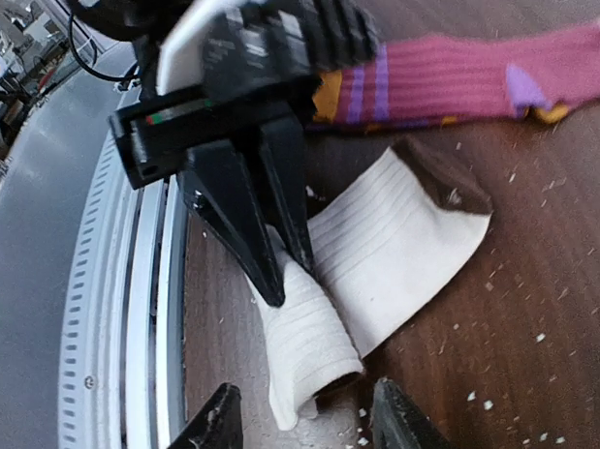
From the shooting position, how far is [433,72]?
20.5 cm

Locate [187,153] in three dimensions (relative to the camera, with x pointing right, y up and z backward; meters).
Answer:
(-0.044, 0.028, -0.123)

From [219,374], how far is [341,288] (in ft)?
0.284

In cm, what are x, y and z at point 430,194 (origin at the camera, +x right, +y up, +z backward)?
(6.9, 1.5, -16.4)

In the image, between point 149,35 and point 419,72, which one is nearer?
point 149,35

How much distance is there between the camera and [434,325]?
0.147 metres

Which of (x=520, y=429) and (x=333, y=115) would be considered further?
(x=333, y=115)

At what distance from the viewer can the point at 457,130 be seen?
19.1cm

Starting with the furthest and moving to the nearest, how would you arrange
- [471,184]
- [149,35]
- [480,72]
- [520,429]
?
1. [480,72]
2. [471,184]
3. [149,35]
4. [520,429]

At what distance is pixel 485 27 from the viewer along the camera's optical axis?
8.90 inches

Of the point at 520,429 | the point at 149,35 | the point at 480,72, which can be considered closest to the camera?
the point at 520,429

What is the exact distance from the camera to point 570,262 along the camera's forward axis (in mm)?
133

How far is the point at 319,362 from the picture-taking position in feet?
0.406

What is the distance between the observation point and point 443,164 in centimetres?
18.0

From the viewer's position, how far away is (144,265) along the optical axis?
22.7cm

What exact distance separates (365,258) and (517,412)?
4.33 inches

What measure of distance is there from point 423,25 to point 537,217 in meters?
0.206

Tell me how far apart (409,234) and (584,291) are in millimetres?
103

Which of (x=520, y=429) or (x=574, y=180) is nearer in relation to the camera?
(x=520, y=429)

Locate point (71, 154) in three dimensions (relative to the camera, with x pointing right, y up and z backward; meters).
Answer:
(-0.308, 0.094, -0.365)

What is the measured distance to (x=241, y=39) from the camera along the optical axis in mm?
60

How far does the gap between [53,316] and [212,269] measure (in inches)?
7.20

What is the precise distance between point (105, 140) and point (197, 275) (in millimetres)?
248
